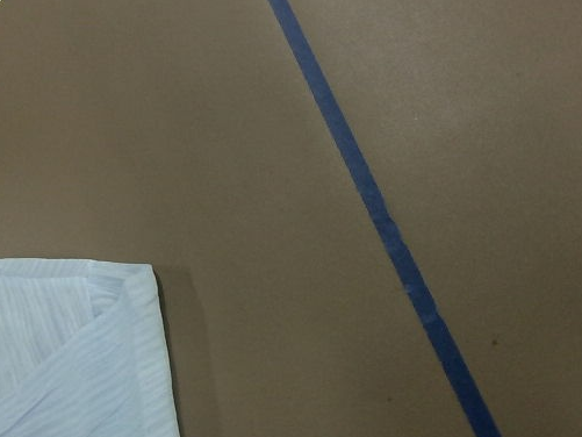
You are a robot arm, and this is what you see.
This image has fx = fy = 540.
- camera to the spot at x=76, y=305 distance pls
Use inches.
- Approx. 12.4 inches.
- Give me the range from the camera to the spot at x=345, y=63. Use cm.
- Approx. 29.6 centimeters.
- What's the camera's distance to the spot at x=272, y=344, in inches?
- Approx. 11.0 inches.
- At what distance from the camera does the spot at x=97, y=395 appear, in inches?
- Approx. 11.7 inches.
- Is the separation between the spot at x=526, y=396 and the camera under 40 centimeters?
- Yes.
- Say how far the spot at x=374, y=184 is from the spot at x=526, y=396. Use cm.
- Approx. 11.9 centimeters.
